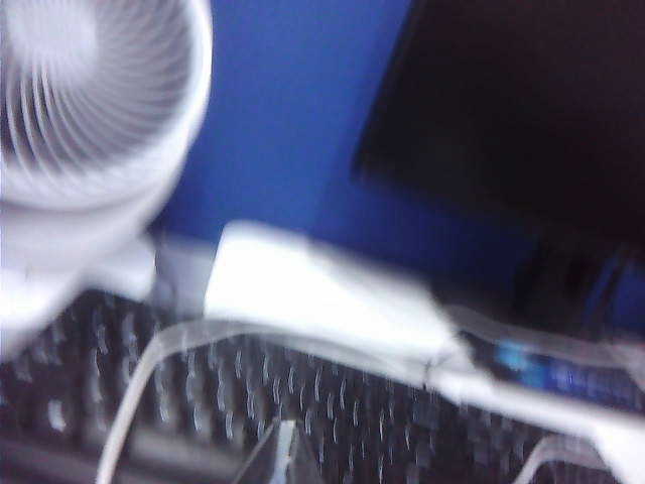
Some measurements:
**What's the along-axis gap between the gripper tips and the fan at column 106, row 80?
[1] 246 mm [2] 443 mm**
[1] 246 mm

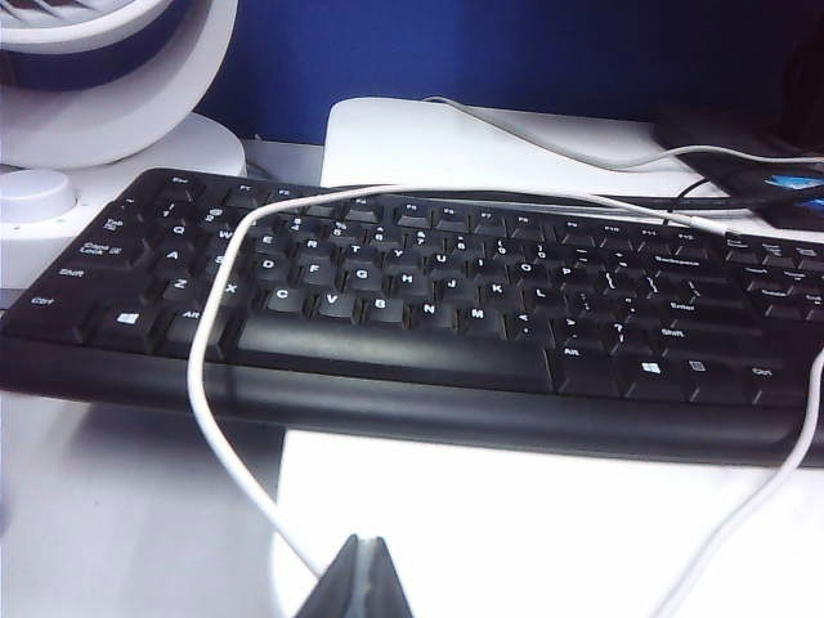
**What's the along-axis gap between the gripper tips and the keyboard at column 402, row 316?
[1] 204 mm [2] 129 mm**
[2] 129 mm

